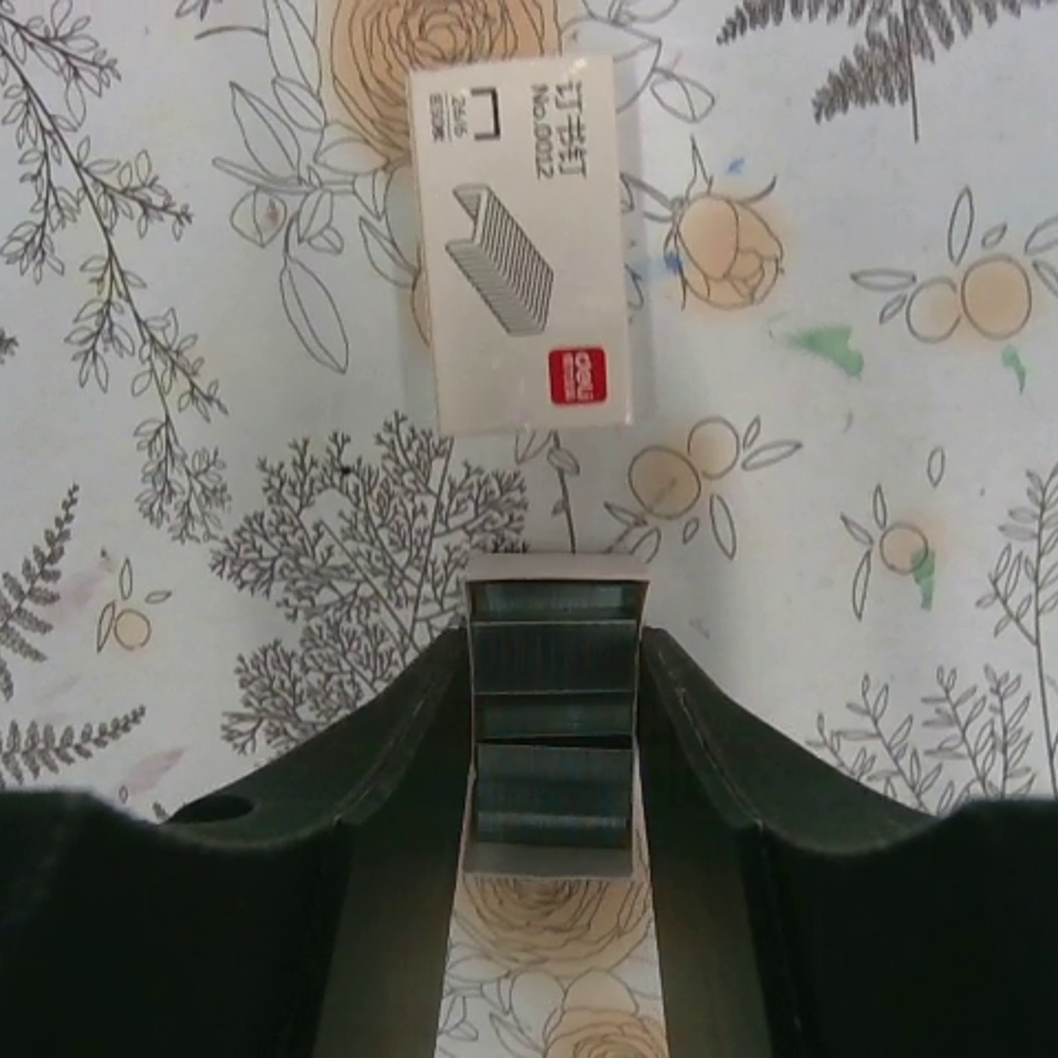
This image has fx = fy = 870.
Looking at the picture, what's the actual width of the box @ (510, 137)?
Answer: 2.9 cm
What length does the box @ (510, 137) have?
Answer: 5.3 cm
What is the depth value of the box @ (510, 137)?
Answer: 12.6 cm
